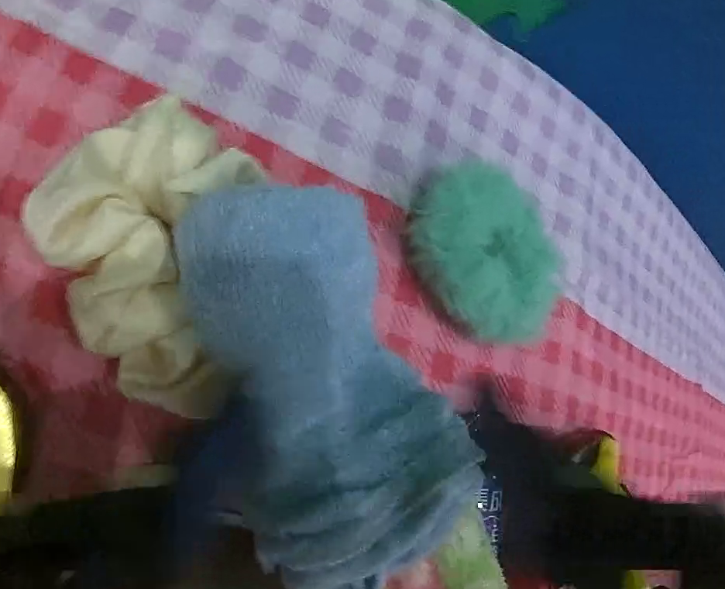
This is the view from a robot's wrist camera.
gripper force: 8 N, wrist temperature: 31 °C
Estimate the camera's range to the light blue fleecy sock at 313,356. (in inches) 4.5 in
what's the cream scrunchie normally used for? it's used to tie back hair, like in a ponytail or bun.
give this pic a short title soft accessories on a checked cloth
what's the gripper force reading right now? the gripper force is 8 N.
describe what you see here a fuzzy light blue fabric item is in front of the camera, with a cream scrunchie and a fluffy green ring-shaped hair tie lying on a red and purple checked cloth.
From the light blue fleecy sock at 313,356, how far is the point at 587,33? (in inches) 10.6 in
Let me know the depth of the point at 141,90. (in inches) 5.8 in
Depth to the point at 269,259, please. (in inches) 4.4 in
